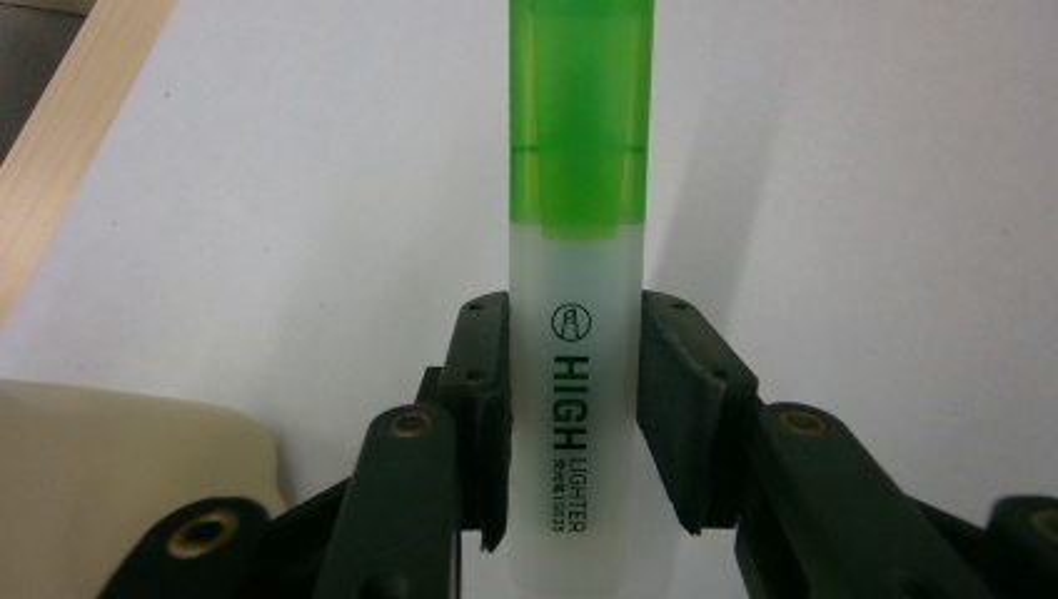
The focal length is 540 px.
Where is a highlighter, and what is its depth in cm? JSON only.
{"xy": [582, 41], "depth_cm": 7.7}
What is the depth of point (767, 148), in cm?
18.2
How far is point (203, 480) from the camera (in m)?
0.148
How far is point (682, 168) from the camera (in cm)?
18.7
